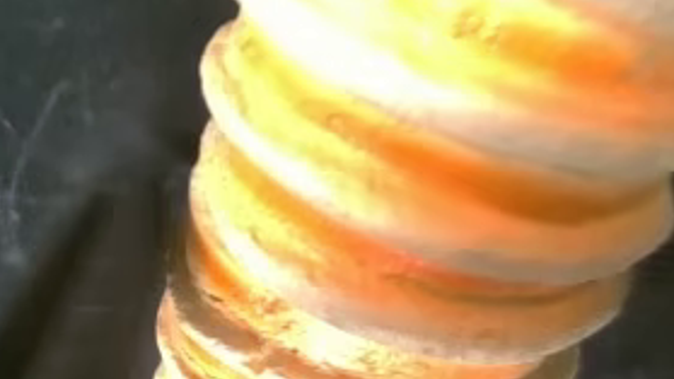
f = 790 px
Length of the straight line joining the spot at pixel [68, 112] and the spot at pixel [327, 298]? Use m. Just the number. 0.06
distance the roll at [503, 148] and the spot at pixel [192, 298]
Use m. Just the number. 0.05
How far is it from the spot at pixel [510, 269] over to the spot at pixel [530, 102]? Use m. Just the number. 0.02
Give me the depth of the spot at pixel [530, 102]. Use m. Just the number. 0.08
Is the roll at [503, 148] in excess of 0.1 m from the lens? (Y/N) N.
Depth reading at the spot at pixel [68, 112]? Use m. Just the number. 0.12
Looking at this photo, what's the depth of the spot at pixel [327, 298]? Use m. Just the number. 0.09
